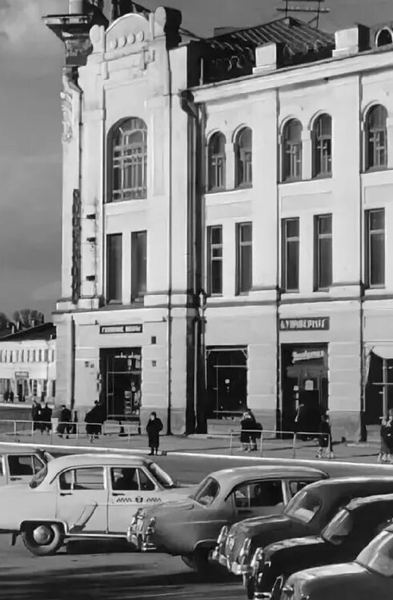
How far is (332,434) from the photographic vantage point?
2015 centimetres

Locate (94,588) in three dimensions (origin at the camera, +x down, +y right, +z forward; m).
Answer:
(3.13, -1.11, 13.70)

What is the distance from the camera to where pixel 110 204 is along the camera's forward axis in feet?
72.3

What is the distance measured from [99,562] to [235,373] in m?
9.49

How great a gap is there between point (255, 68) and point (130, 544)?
40.8 ft

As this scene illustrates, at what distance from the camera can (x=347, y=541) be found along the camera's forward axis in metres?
11.6

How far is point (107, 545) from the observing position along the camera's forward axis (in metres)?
15.2

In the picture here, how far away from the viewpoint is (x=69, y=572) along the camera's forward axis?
1453 centimetres

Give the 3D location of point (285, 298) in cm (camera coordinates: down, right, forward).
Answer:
(-2, 168, 2377)

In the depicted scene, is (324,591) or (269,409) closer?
(324,591)

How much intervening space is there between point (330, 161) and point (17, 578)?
11.5 metres

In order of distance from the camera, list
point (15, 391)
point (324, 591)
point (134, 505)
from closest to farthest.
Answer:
point (324, 591)
point (134, 505)
point (15, 391)

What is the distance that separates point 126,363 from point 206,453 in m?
3.34

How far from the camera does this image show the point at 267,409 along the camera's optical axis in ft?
71.8

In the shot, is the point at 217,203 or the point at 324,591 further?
the point at 217,203

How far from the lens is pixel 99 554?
15.4 metres

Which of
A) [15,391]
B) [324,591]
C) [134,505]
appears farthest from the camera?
[15,391]

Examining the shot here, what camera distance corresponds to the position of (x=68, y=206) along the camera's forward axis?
2135 centimetres

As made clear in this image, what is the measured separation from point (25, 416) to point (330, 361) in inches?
249

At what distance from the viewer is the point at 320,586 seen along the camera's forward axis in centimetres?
999

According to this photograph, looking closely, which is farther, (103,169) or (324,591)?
(103,169)

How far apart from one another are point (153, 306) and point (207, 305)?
1.65 m

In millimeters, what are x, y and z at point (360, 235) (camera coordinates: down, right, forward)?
(-1173, 3009, 22959)
